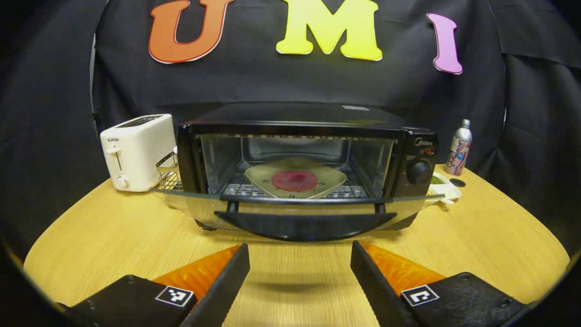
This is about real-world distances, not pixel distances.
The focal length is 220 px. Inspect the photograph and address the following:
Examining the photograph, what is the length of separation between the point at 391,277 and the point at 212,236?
0.907 feet

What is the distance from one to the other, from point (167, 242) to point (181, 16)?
708 mm

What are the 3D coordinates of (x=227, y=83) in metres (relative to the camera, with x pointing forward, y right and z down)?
(0.549, -0.182, -0.260)

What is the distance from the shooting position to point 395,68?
21.34 inches

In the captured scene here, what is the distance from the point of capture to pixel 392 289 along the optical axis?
75 millimetres

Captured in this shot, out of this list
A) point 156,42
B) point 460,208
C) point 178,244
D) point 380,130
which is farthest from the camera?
point 156,42

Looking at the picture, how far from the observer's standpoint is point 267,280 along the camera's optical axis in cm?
22.4

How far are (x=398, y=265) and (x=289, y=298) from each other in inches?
6.29

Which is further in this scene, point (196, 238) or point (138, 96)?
point (138, 96)

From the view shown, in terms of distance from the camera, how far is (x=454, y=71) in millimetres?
518

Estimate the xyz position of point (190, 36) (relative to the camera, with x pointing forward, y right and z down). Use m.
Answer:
(0.483, -0.314, -0.437)

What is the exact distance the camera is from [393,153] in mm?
228

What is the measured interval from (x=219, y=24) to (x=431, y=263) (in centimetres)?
80.6

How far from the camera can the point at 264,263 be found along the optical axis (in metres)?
0.25

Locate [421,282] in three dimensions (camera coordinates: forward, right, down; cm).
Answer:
(7.6, 6.5, 7.0)

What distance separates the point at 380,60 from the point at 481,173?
703 mm

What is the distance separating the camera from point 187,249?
263 mm

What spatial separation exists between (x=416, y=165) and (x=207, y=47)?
62.7cm

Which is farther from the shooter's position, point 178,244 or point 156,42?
point 156,42

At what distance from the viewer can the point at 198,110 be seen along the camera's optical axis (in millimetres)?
572

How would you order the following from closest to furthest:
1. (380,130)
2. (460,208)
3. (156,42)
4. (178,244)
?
(380,130) → (178,244) → (460,208) → (156,42)

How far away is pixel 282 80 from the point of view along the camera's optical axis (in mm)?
558

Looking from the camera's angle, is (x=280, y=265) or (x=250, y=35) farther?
(x=250, y=35)
